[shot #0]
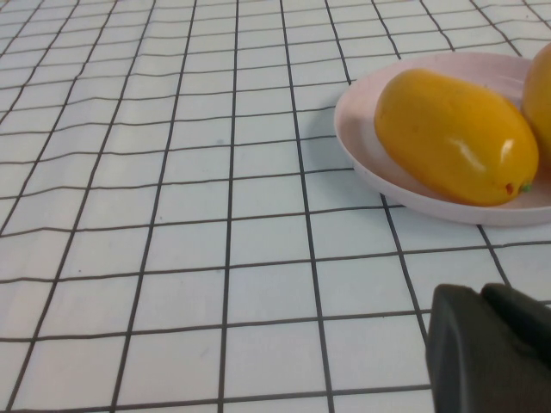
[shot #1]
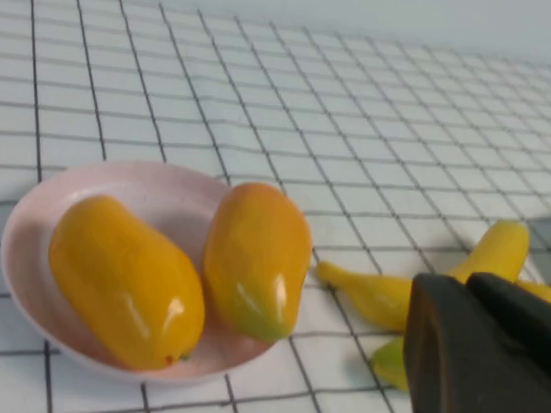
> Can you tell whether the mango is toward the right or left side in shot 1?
left
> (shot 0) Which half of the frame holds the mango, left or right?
right
